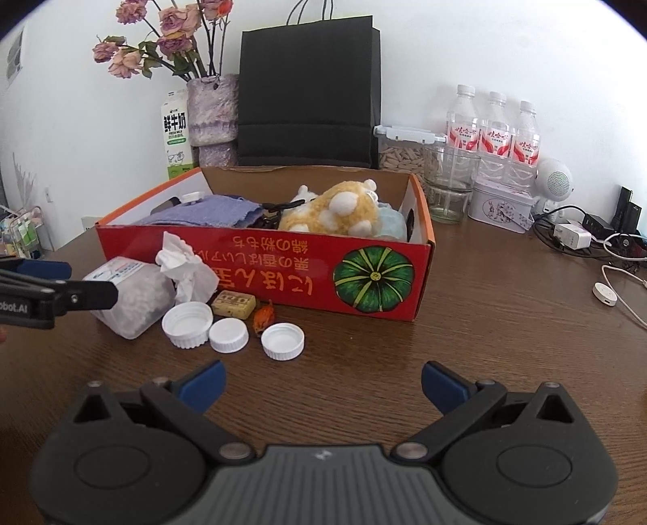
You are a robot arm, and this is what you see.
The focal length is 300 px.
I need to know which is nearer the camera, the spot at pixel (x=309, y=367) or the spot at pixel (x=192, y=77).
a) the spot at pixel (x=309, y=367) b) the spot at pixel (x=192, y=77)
a)
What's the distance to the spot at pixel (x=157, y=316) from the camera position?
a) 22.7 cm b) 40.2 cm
a)
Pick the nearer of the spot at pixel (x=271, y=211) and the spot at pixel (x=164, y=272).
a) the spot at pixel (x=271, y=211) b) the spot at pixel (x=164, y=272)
b)
